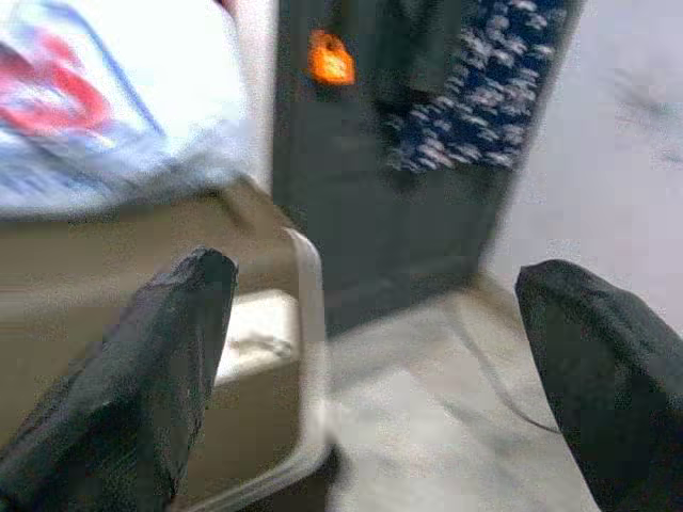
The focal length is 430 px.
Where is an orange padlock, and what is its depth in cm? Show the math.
Position in the image: (331, 59)
Endpoints: (331, 34), (331, 84)
Size in pixels = 84 - 34 = 50 px
Physical size ≈ 8.5 cm
Distance = focal length × physical size / size in pixels = 430 × 8.5 / 50 = 73.1 cm
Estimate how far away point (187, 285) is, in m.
0.076
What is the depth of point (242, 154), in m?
0.394
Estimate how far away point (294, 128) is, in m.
0.816
